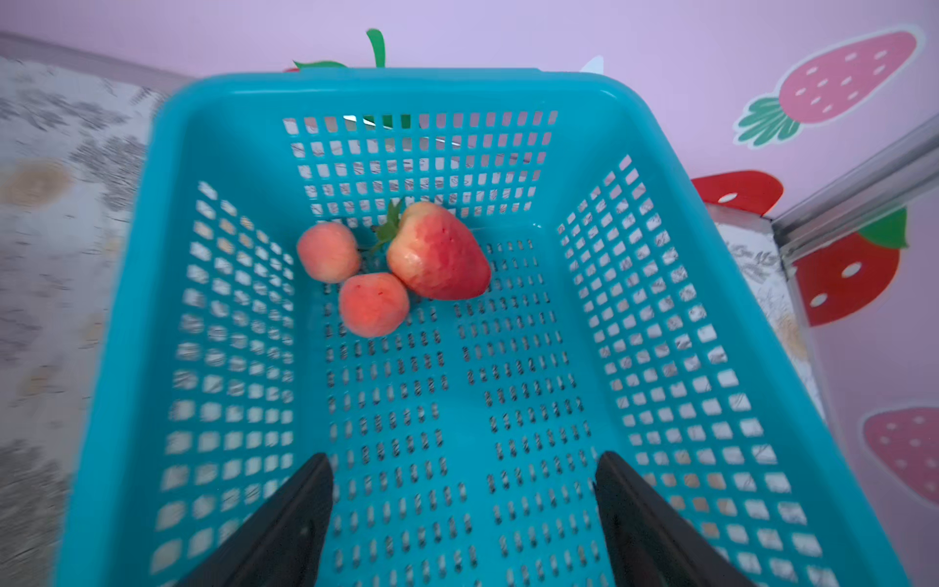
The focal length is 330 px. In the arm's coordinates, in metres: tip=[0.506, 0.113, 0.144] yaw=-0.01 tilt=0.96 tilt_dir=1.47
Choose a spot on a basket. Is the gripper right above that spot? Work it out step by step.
Basket: pixel (127, 304)
Where the gripper would land: (434, 472)
Offset right in the image: about -0.118 m
Offset up in the image: about 0.050 m
Image right, in the arm's axes = (cos(yaw), sin(yaw)) = (cos(-0.01), sin(-0.01)) = (1.000, -0.010)
Image up, in the arm's axes = (-sin(yaw), cos(yaw)) = (0.010, 1.000)
Move = offset right * image right + offset up * image up = -0.118 * (1.000, -0.010) + 0.050 * (0.010, 1.000) = (-0.117, 0.051) m
Goal = tip + move = (0.506, 0.113) + (-0.117, 0.051) = (0.389, 0.164) m
Distance to move = sqrt((-0.117)^2 + 0.051^2) = 0.128 m
Lined up (within 0.02 m)? 0.128 >= 0.02, so no
